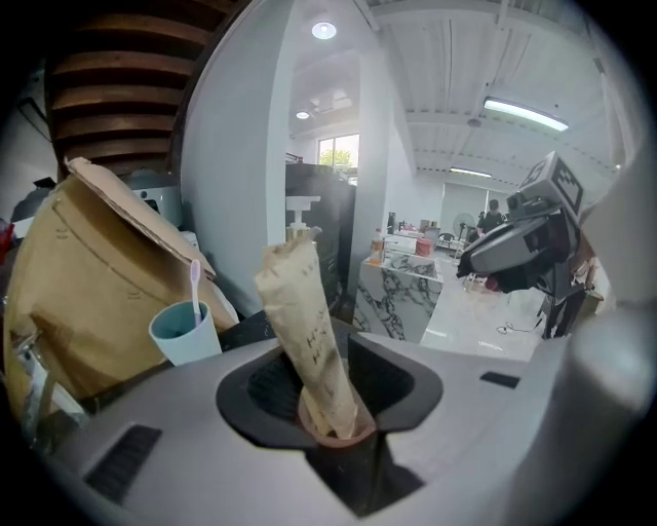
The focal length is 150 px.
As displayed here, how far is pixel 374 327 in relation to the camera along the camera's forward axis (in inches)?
38.18

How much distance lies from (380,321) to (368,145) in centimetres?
132.1

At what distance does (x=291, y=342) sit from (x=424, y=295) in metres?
0.87

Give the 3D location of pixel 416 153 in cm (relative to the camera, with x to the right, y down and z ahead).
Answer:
(260.3, -312.9, 366.3)

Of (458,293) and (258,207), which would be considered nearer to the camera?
(258,207)

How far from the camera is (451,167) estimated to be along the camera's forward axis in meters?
3.77

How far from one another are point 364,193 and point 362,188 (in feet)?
0.15

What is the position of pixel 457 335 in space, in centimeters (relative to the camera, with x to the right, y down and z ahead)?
(163.9, 96.2, 150.4)

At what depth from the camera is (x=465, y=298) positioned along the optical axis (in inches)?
87.23

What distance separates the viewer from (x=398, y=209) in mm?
5277

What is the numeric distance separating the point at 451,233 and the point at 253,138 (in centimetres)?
667.9

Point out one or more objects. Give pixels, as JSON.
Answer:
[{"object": "beige tube", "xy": [307, 345]}]

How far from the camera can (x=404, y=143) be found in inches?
111.57

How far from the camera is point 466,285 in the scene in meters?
2.48

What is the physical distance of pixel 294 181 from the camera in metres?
0.75

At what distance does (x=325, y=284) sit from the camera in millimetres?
1105

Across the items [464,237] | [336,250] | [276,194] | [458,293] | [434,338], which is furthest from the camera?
[464,237]

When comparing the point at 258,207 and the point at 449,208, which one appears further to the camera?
the point at 449,208
